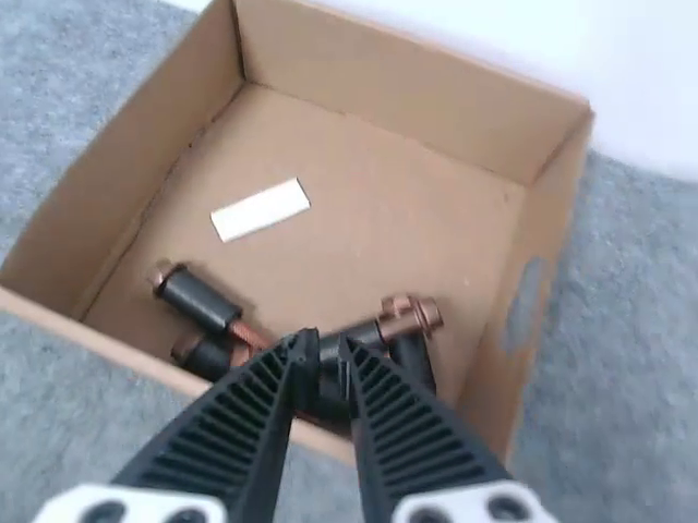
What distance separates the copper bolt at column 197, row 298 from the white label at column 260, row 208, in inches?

2.5 inches

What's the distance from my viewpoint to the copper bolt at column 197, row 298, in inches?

9.0 inches

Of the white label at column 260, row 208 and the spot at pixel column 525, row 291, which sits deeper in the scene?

the white label at column 260, row 208

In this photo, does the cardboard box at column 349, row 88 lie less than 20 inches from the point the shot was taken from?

yes

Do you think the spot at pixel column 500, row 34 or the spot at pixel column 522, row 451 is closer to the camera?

the spot at pixel column 522, row 451

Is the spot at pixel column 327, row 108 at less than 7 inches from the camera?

no

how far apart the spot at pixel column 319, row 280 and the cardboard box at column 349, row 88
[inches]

4.5 inches

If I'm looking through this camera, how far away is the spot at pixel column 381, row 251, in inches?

10.5 inches

